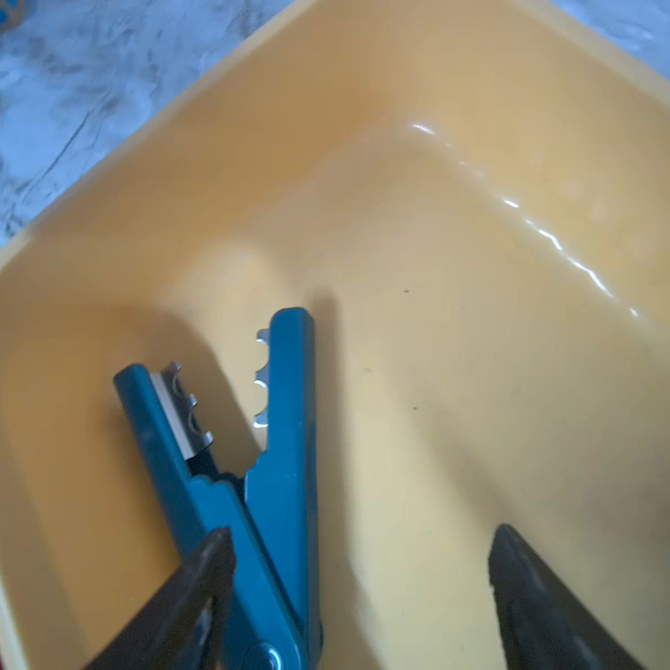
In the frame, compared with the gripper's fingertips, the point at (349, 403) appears higher.
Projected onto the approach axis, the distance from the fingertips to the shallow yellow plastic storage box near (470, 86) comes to 5.1 in.
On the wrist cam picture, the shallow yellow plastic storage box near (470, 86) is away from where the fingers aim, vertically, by 4.1 in up.
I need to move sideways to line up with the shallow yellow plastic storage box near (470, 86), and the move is 1.8 in right.
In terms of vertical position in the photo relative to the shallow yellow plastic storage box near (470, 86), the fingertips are further down.
